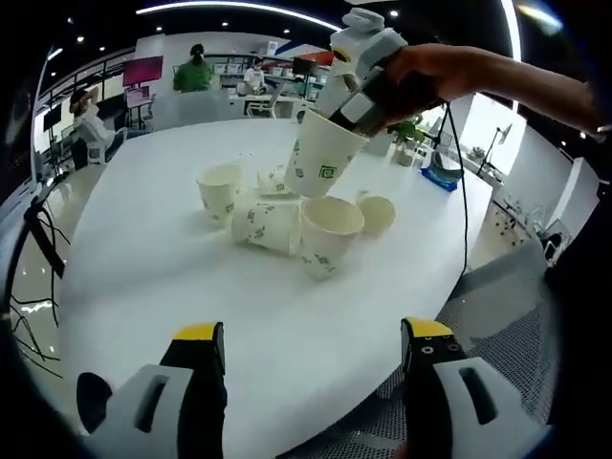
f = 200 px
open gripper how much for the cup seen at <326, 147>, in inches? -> 2.2 in
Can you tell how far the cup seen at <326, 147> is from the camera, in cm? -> 17.9 cm
